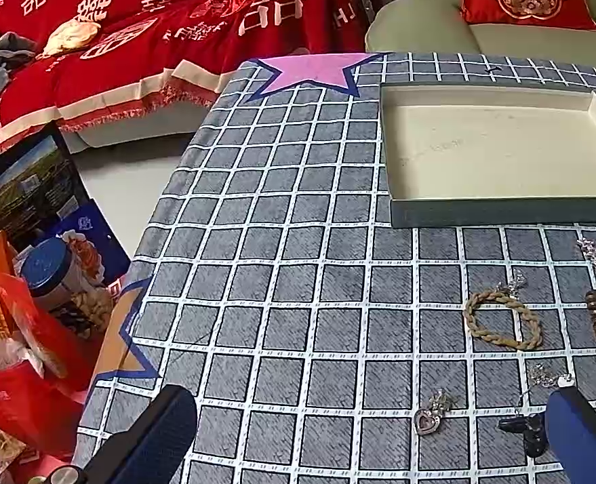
pixel (22, 200) depth from viewpoint: 55.7 centimetres
pixel (576, 172) to pixel (242, 224) dist: 35.2 centimetres
pixel (242, 224) z distance from camera: 40.1 centimetres
sensor-to-pixel (93, 358) distance: 54.8 centimetres
sensor-to-pixel (76, 23) distance: 140.9 centimetres
pixel (73, 130) range from camera: 129.2 centimetres
line length pixel (76, 23) to pixel (73, 130): 55.4 centimetres
pixel (343, 171) depth from viewpoint: 42.5 centimetres
